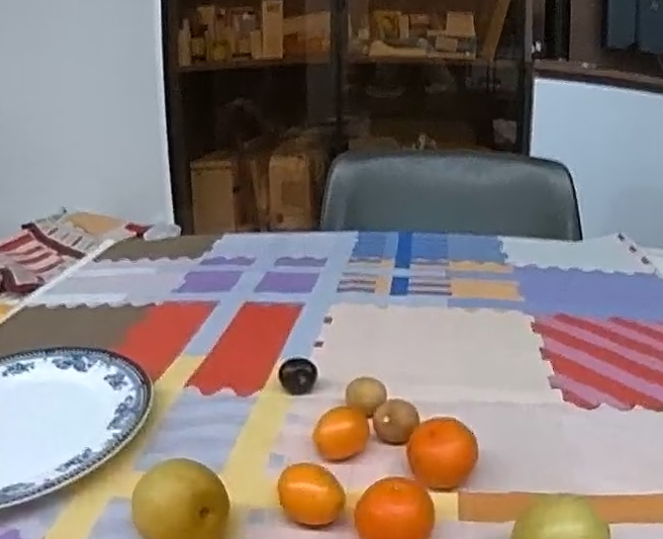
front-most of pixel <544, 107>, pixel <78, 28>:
pixel <544, 107>
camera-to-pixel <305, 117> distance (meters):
1.52
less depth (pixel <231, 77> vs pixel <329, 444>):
pixel <329, 444>
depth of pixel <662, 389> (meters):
0.43
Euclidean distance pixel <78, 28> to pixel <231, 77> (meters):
0.62
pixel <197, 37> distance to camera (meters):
1.47
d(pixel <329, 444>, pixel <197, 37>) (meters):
1.35
